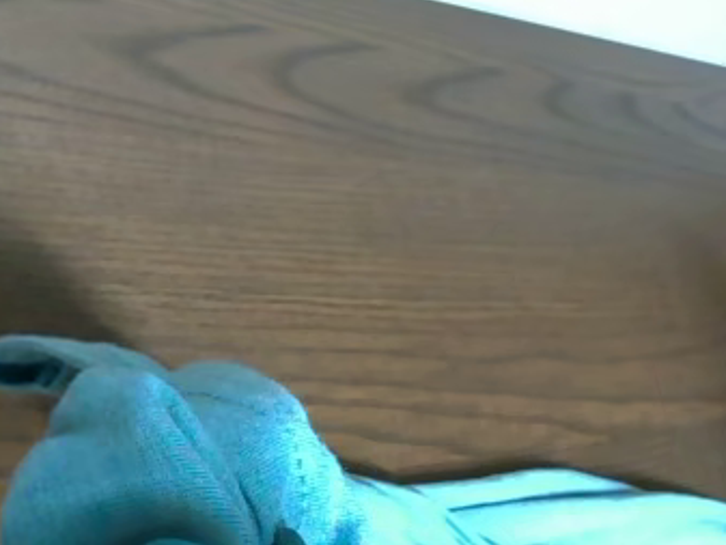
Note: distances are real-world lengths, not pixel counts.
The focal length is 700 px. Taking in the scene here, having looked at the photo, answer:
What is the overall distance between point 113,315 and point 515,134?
0.34 metres

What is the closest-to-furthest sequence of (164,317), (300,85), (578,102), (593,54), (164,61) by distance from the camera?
(164,317) < (164,61) < (300,85) < (578,102) < (593,54)

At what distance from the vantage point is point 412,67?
0.51 m

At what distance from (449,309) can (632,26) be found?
402mm

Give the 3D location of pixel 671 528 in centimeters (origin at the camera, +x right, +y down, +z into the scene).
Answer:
(16.4, 13.9, 40.1)

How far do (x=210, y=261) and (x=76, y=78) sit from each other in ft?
0.40

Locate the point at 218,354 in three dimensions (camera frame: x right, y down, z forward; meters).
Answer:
(-0.067, 0.038, 0.317)

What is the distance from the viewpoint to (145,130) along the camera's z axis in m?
0.36

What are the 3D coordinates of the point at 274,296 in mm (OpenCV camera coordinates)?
(-45, 12, 351)

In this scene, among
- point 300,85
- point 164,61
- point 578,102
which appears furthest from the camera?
point 578,102

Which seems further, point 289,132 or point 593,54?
point 593,54

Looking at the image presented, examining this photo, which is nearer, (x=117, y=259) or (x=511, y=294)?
(x=117, y=259)

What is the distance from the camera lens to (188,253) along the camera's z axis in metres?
0.34

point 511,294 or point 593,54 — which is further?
point 593,54

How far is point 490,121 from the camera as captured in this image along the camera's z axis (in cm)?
52.4

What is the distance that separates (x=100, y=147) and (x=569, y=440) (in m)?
0.30

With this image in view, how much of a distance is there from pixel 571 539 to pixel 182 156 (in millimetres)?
282

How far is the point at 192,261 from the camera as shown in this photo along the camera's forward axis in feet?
1.10

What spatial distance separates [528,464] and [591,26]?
16.94 inches

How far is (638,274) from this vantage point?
1.714 feet

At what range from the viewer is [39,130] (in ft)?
1.07

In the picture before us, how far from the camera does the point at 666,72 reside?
2.329ft

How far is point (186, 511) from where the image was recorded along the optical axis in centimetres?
8.8
